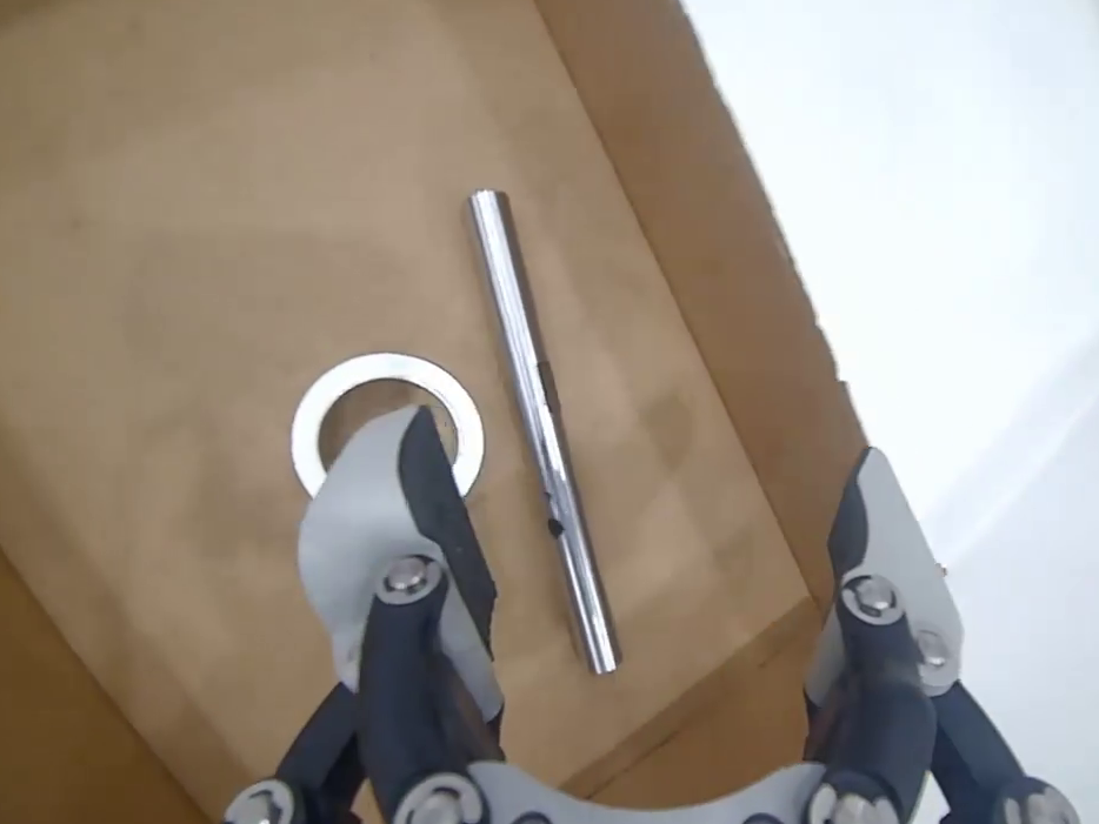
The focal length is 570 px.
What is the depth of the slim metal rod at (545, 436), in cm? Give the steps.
Real size ≈ 16.2 cm
Endpoints: (485, 190), (604, 673)
Size in the image = √((604 − 485)² + (673 − 190)²) = 497 px
Depth = focal length × real size ÷ size in the image = 570 × 16.2 ÷ 497 = 18.6 cm
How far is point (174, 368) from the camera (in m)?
0.165
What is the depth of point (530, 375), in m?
0.180
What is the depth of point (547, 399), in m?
0.182
